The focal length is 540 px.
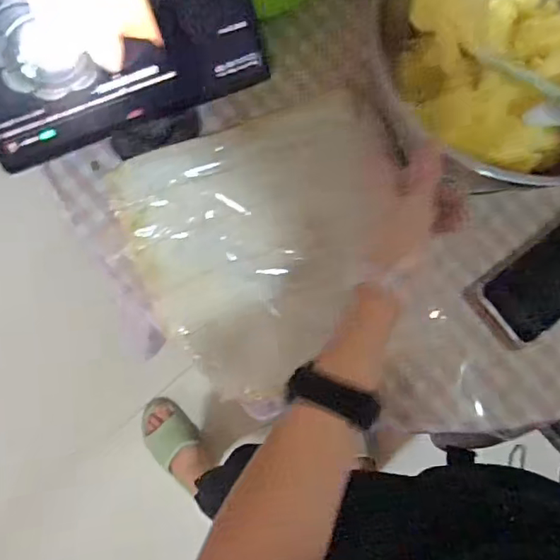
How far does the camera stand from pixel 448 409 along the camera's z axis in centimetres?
54.3

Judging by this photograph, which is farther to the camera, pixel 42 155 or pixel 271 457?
pixel 42 155

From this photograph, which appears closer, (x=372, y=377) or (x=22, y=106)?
(x=372, y=377)

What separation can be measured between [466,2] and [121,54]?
28.3 centimetres

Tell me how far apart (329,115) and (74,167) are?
269 millimetres

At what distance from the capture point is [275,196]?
1.814 feet

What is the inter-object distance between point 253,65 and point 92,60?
0.450 feet

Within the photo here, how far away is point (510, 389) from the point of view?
548 millimetres

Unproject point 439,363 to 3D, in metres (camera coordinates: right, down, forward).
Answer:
(0.161, 0.084, 0.551)

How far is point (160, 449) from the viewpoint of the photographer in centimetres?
114.8

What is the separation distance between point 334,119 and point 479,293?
0.23m

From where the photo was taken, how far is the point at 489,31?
0.49 metres

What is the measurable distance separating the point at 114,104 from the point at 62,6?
8.2cm

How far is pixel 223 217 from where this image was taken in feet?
1.81

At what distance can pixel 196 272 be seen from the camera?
21.58 inches

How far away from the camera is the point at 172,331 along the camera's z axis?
53.9 cm

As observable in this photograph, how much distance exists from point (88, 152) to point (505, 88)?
0.40m

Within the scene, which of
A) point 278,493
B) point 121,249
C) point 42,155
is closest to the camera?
point 278,493

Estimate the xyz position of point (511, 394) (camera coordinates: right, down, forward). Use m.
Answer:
(0.232, 0.116, 0.548)

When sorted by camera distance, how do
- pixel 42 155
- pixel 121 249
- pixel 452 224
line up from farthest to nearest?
pixel 121 249 → pixel 42 155 → pixel 452 224

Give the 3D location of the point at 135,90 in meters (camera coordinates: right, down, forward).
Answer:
(-0.127, -0.166, 0.481)

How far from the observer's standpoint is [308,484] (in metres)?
0.36

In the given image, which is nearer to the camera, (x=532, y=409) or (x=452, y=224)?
(x=452, y=224)
